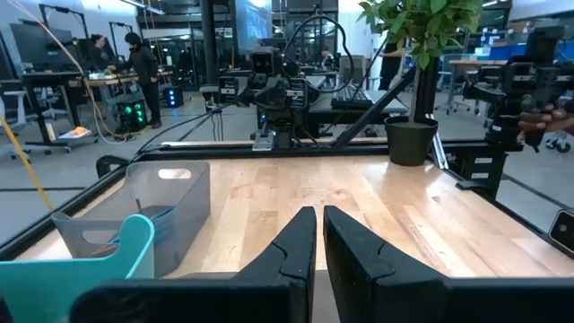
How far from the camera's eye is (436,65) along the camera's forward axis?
2.126 feet

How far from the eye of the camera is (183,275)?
348mm

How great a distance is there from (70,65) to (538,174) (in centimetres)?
556.7

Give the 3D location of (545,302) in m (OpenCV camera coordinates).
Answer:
(0.031, 0.017, 0.035)

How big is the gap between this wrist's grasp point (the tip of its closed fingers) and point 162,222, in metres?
0.278

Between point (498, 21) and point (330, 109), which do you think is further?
point (498, 21)

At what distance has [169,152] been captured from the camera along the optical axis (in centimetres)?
76.4

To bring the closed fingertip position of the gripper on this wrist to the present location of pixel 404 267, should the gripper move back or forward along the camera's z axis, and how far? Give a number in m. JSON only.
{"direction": "back", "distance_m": 0.049}

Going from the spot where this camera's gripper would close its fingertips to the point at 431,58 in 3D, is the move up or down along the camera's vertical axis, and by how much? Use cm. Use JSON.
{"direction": "up", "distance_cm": 25.2}

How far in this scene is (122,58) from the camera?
4389 mm

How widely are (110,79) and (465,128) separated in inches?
182.59

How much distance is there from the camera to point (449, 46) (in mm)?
604

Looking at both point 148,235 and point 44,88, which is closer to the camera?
point 148,235

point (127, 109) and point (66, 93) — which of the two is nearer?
point (66, 93)

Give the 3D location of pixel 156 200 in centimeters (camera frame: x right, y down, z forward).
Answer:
(-21.7, 5.9, 47.3)

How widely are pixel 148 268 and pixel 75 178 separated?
3295 mm

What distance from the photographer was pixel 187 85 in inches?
191.13

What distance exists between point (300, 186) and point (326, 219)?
19.33 inches

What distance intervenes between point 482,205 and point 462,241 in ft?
0.451

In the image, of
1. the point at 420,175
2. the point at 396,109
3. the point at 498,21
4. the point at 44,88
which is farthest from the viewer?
the point at 498,21

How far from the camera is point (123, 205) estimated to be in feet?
1.546

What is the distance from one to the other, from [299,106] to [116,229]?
1.316 ft

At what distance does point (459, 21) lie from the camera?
0.523m

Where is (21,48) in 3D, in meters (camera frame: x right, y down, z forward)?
(-3.192, -1.387, 3.429)

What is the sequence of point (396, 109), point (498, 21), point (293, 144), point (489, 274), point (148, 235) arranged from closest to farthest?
point (148, 235) → point (489, 274) → point (293, 144) → point (396, 109) → point (498, 21)

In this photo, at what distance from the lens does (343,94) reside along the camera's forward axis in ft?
3.676

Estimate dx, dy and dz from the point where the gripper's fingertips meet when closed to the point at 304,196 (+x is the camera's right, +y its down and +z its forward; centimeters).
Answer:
(1.8, 4.0, 43.5)
